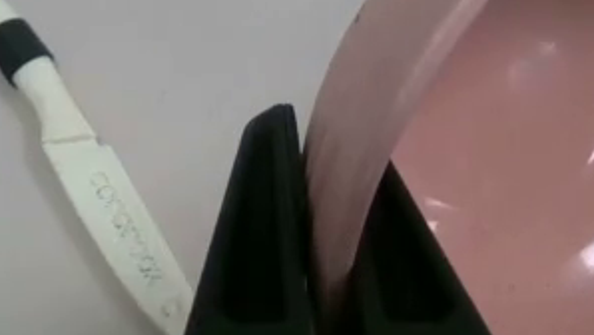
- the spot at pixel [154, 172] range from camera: 0.296 m
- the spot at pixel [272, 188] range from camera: 0.097 m
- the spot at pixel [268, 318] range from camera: 0.082 m
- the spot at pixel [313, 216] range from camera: 0.091 m
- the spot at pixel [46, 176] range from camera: 0.278 m
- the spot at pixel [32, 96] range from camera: 0.286 m
